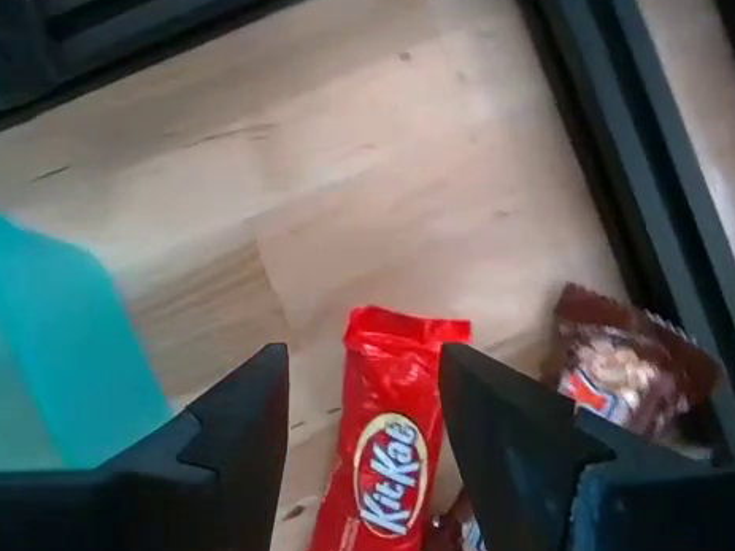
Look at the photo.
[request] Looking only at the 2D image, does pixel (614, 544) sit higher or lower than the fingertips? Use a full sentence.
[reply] Pixel (614, 544) is lower in the 2D image.
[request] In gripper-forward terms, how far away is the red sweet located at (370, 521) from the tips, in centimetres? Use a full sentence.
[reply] The approach-axis offset between the TCP and the red sweet located at (370, 521) is 2.2 cm.
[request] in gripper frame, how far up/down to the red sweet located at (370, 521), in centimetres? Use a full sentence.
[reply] In the gripper frame, the vertical correction needed to align with the red sweet located at (370, 521) is 6.6 cm down.
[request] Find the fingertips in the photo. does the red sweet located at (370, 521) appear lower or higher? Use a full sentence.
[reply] In the photo, the red sweet located at (370, 521) appears lower than the fingertips.
